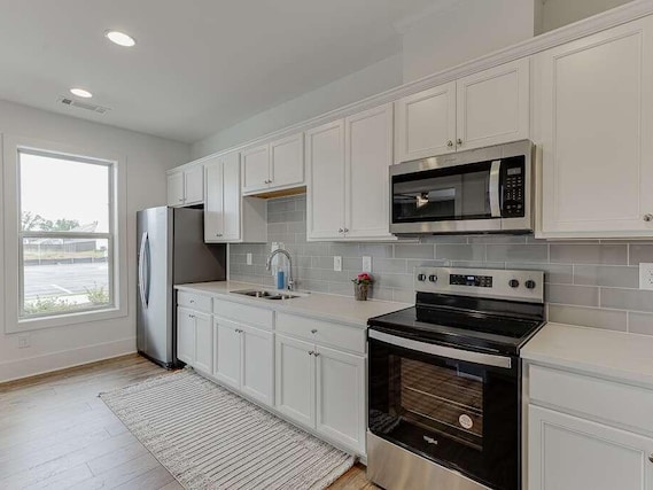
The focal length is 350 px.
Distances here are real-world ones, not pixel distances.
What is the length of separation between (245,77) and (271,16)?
87cm

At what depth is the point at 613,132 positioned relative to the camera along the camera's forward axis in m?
1.51

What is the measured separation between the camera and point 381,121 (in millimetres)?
2316

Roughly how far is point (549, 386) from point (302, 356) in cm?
146

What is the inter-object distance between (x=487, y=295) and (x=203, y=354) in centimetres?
263

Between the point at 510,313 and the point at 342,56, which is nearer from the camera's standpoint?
the point at 510,313

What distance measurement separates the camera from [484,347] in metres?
1.53

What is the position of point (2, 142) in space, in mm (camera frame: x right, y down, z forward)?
(-3147, -994, 3474)

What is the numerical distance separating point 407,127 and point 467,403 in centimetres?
157

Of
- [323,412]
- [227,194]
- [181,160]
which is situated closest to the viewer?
[323,412]

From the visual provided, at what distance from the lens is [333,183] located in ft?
8.57

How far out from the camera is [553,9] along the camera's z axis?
200 centimetres

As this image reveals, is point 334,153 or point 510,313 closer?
point 510,313

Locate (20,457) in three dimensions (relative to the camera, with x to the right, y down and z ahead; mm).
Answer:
(-1953, 1354, 2276)

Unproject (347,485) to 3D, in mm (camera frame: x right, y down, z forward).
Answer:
(116, 1341, 1964)

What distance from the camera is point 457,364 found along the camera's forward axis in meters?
1.62

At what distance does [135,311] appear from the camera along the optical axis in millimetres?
4372

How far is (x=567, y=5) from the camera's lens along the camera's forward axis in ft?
6.40

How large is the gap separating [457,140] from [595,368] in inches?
49.6

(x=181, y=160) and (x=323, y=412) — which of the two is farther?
(x=181, y=160)

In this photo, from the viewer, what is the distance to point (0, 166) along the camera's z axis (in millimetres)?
3468

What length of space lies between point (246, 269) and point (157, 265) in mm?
945

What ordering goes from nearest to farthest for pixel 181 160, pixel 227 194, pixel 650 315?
pixel 650 315 → pixel 227 194 → pixel 181 160
